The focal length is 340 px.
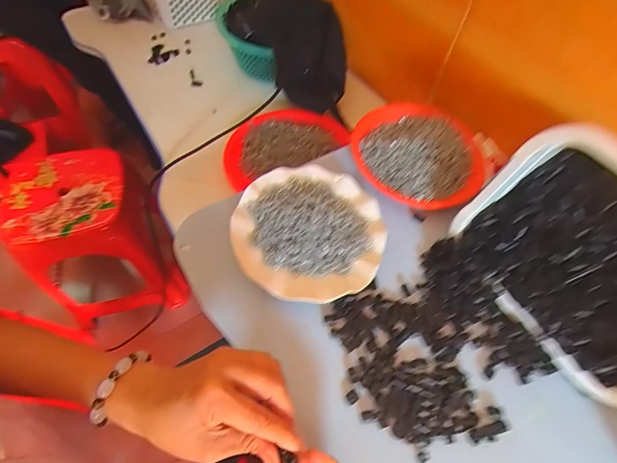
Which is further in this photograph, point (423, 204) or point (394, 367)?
point (423, 204)

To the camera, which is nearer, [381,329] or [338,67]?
[381,329]

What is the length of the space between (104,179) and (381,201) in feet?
2.12

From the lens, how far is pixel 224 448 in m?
0.25

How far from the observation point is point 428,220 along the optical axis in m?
0.45

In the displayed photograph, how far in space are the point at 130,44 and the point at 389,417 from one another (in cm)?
85.8

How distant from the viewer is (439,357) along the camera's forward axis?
1.200 feet

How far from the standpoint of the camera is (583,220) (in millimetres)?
355

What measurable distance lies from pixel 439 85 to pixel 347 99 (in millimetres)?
158

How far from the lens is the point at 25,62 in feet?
3.21

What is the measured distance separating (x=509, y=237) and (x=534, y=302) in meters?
0.07

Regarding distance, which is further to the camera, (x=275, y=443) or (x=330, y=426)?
(x=330, y=426)

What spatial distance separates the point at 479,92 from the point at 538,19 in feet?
0.39

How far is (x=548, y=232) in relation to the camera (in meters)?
0.37

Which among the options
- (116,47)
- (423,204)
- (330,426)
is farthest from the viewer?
(116,47)

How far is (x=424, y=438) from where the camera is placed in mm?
326

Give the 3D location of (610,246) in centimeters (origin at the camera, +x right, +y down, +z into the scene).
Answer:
(30.8, 1.5, 34.3)

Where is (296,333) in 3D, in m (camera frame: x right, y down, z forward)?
(-0.013, 0.114, 0.377)

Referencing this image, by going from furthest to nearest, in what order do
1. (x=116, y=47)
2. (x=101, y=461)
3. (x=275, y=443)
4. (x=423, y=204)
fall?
(x=116, y=47), (x=423, y=204), (x=101, y=461), (x=275, y=443)

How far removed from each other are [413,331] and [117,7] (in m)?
0.81

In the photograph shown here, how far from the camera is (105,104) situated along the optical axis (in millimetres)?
1069

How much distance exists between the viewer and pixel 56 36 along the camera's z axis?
2.912ft

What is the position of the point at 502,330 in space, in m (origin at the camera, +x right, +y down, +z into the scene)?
(0.222, 0.113, 0.384)
